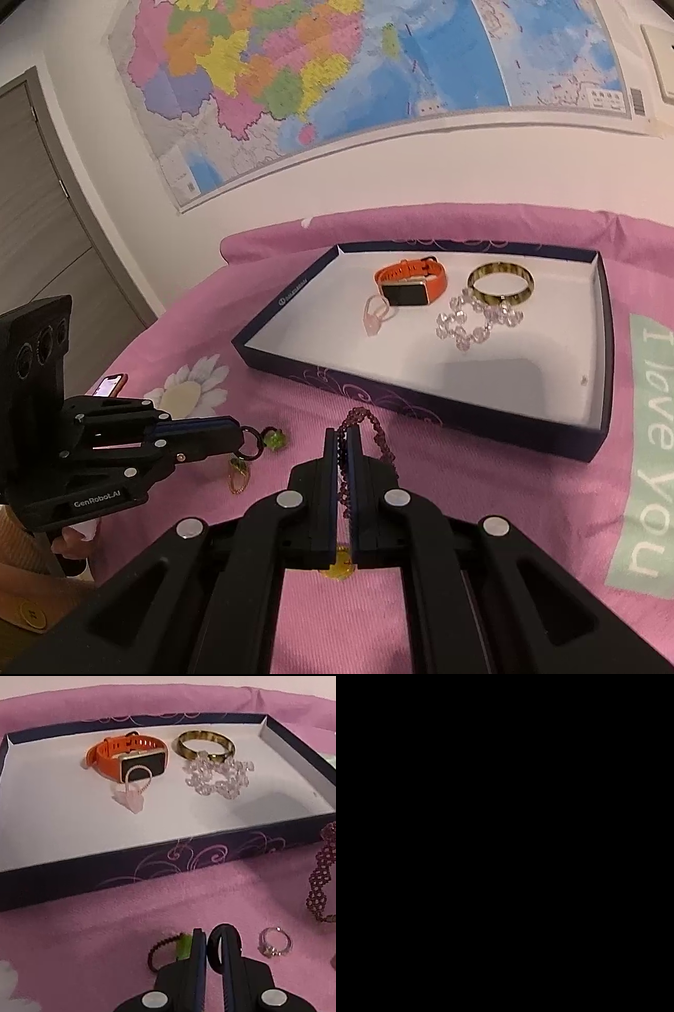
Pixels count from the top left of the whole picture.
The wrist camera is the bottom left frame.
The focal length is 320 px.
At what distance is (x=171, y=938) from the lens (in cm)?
16.6

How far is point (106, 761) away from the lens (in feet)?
0.844

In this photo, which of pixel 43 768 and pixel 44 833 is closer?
pixel 44 833

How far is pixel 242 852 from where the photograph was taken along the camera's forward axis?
0.676 ft

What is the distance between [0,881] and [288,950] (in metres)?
0.163

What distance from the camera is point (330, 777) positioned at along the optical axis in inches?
10.74

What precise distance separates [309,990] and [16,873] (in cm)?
16.7

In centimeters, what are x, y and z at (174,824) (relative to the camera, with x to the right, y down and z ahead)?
(0.5, -1.5, 23.2)

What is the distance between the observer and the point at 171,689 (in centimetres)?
36.7

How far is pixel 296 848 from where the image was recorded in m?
0.224

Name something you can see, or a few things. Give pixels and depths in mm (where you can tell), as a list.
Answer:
- silver ring (275, 942)
- green bead (183, 945)
- navy tray (126, 867): 178 mm
- pink ring (130, 792)
- crystal bracelet (217, 777)
- orange watch (126, 759): 249 mm

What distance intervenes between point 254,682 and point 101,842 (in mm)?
343

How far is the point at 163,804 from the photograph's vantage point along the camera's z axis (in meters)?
0.247

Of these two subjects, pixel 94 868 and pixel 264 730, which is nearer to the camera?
pixel 94 868

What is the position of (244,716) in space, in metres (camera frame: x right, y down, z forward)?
(0.086, -0.150, 0.343)

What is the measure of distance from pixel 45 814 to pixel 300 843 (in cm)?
19.3

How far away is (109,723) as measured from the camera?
0.983ft

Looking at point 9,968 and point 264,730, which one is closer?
point 9,968
